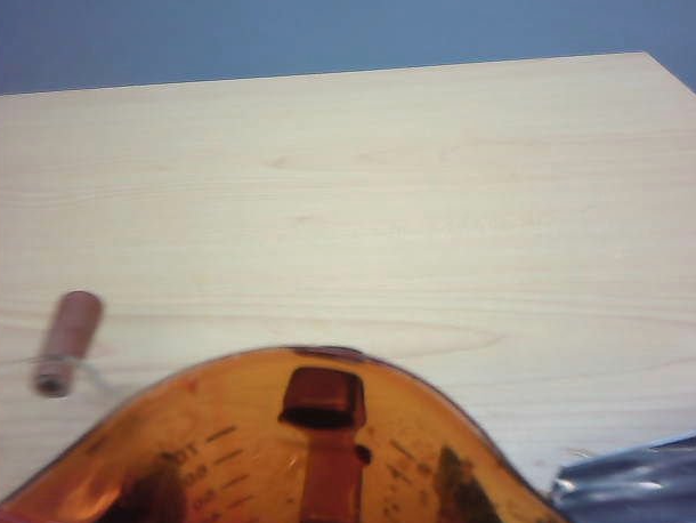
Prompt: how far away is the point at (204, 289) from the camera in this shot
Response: ~29.4 centimeters

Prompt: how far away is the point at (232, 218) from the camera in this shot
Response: ~35.1 centimeters

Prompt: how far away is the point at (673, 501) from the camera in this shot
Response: ~15.3 centimeters

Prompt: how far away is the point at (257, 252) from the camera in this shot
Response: ~31.7 centimeters

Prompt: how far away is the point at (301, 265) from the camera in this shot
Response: ~30.4 centimeters

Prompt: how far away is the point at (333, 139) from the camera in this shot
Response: ~43.6 centimeters

